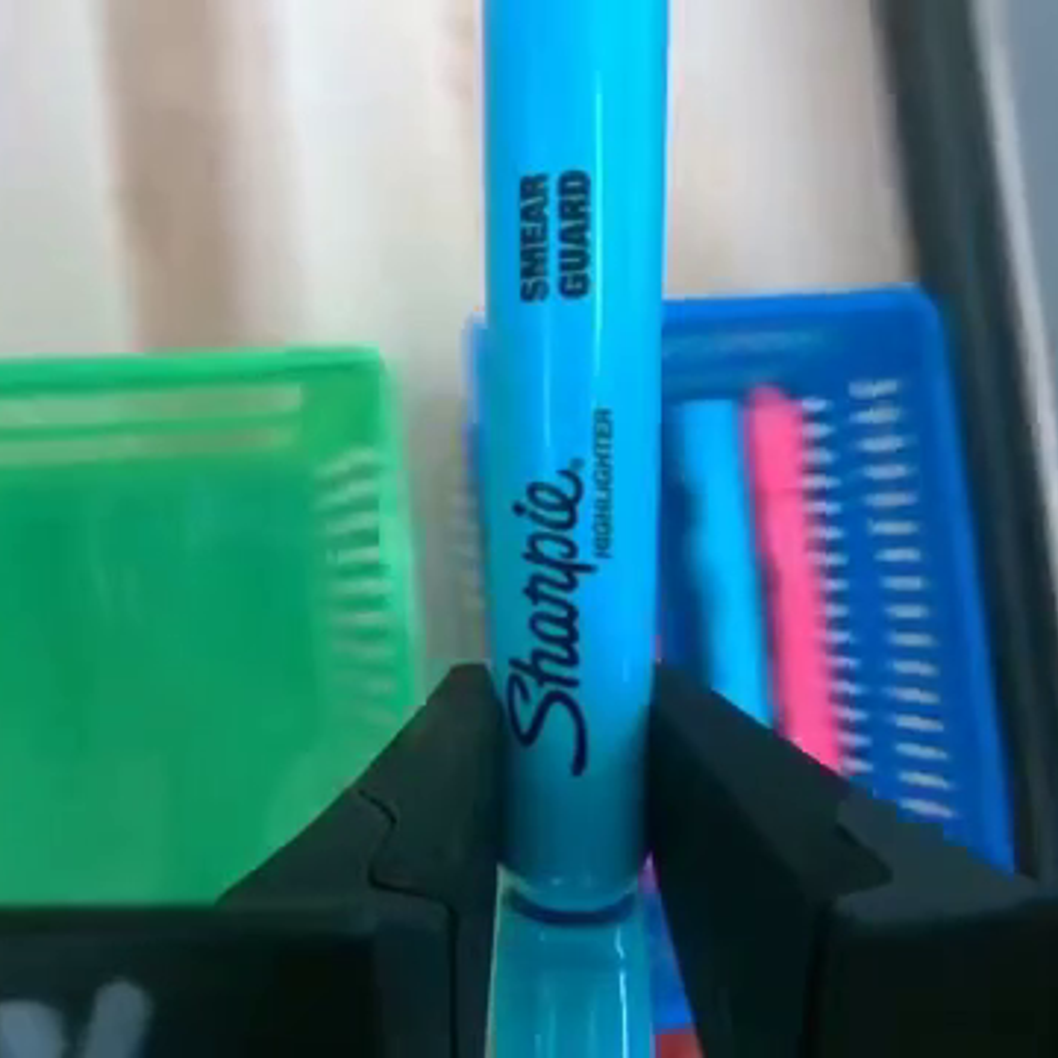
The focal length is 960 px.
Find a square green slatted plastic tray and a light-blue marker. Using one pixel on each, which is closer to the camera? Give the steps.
Square green slatted plastic tray: at (92, 586), depth: about 22.8 cm
Light-blue marker: at (574, 48), depth: about 8.4 cm
Comparison: 8.4 < 22.8
Closer to the camera: light-blue marker
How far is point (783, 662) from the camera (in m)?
0.253
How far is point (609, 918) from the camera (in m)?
0.095
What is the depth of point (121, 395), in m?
0.188
